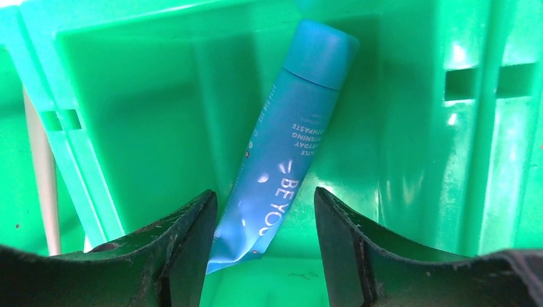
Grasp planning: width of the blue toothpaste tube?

I'd estimate 3.0 cm.

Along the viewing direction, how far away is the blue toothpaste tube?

Depth: 11.1 cm.

